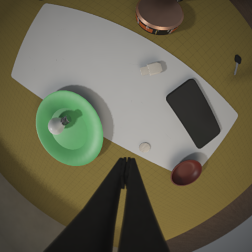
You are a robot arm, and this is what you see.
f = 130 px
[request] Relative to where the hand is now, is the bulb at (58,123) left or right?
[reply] Left.
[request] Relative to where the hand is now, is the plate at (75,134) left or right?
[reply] Left.
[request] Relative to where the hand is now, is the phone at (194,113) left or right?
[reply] Right.
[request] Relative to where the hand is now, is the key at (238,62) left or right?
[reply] Right.
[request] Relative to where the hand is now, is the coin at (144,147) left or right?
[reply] Right.
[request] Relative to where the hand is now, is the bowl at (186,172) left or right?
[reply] Right.
